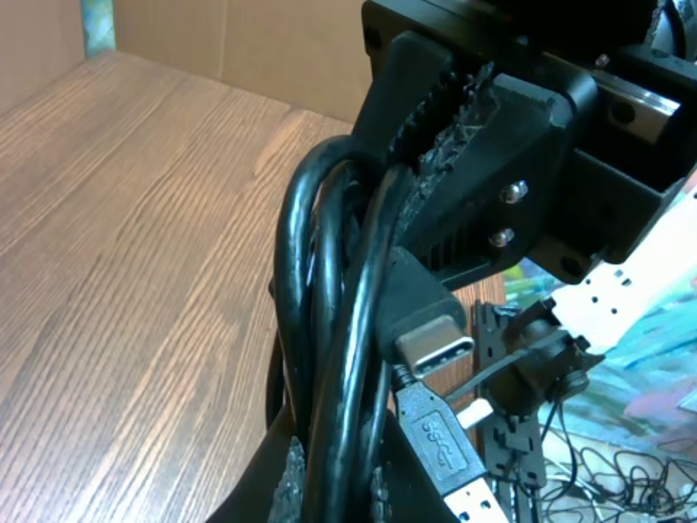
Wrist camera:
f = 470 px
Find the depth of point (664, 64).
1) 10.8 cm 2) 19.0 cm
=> 1
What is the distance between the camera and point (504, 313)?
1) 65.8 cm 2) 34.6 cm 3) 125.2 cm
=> 1
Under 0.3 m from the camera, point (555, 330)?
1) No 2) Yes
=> 1
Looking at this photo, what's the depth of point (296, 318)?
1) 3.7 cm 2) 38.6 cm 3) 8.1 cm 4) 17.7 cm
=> 3
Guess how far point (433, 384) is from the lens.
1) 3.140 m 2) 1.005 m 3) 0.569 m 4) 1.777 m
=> 3
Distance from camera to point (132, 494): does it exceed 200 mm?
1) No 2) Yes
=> 2
